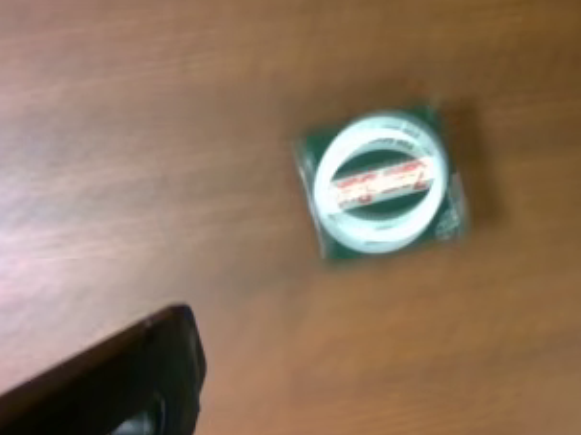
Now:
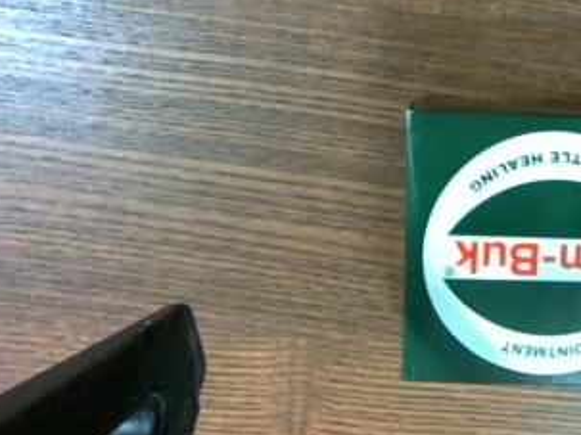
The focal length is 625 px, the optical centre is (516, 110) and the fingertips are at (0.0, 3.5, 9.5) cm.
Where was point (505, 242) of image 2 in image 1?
[357, 177]
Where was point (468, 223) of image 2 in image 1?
[337, 175]
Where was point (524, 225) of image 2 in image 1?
[364, 166]
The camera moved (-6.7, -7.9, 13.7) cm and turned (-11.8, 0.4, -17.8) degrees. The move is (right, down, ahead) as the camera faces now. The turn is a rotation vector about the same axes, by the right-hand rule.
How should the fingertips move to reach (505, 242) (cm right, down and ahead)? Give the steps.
Same point in image 1: (357, 177)
Lens distortion: small
Without the rotation = (357, 177) rotated by (11.8, -0.4, 17.8) degrees = (358, -3)
Shift in y = -3 - 242 = -245 px
Pixels from centre = -3 - 110 = -113 px
Depth = (focal length * move down - pixels from centre * move ahead) / shift = (625 * (-7.9) - (-113) * 13.7) / (-245) = (-4937.5 - (-1548.1)) / (-245) = -3389.4 / (-245) = 13.8 cm
Right of the camera = (x - centre x) * depth / focal length = (505 - 516) * 13.8 / 625 = -0.2 cm
Down from the camera = (y - centre y) * depth / focal length = (242 - 110) * 13.8 / 625 = 2.9 cm
From the fingertips = (right, down, depth) - fingertips = (-0.2, 2.9, 13.8) - (0.0, 3.5, 9.5) = (-0.2, -0.6, 4.3) cm
Would the fingertips close on that exact spot? no
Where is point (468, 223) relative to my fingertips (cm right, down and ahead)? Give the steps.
Same point in image 1: (337, 175)
Lens distortion: small
Without the rotation = (337, 175) rotated by (11.8, -0.4, 17.8) degrees = (339, -11)
Shift in y = -11 - 223 = -234 px
Pixels from centre = -11 - 110 = -121 px
Depth = (focal length * move down - pixels from centre * move ahead) / shift = (625 * (-7.9) - (-121) * 13.7) / (-234) = (-4937.5 - (-1657.7)) / (-234) = -3279.8 / (-234) = 14.0 cm
Right of the camera = (x - centre x) * depth / focal length = (468 - 516) * 14.0 / 625 = -1.1 cm
Down from the camera = (y - centre y) * depth / focal length = (223 - 110) * 14.0 / 625 = 2.5 cm
From the fingertips = (right, down, depth) - fingertips = (-1.1, 2.5, 14.0) - (0.0, 3.5, 9.5) = (-1.1, -1.0, 4.5) cm
Would the fingertips close on that exact spot? no
